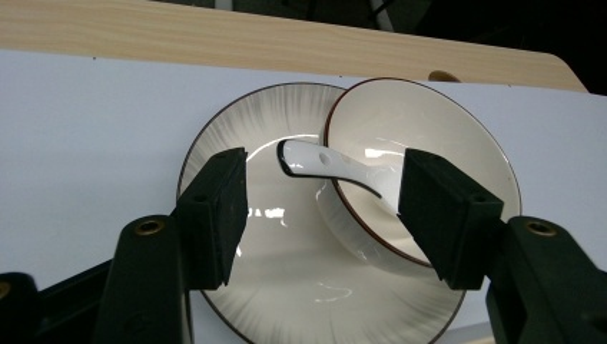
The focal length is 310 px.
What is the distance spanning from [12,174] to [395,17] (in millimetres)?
1684

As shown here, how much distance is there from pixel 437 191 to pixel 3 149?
0.235 metres

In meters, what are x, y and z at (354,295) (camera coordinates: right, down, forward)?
(0.030, 0.074, 0.186)

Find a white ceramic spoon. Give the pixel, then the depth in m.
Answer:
[322,162], 0.130 m

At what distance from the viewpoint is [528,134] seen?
31.4 cm

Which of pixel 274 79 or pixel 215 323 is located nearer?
pixel 215 323

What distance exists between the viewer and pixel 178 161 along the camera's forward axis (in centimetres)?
20.6

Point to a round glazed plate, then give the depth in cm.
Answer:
(287,215), 20.1 cm

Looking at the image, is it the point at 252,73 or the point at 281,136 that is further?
the point at 252,73

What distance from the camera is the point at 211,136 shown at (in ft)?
0.623

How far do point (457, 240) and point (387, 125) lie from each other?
0.139 meters

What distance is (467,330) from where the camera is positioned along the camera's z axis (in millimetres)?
195

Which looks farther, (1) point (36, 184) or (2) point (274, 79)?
(2) point (274, 79)

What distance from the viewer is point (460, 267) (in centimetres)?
7.9

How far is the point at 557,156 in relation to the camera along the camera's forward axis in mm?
309

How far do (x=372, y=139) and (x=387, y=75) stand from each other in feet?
0.529

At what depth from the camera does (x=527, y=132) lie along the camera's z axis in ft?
1.030

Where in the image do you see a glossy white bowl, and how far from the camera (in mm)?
(438, 125), 201 mm

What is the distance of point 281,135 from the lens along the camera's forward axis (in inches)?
8.91

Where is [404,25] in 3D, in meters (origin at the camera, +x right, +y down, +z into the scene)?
(0.497, -0.726, 1.526)
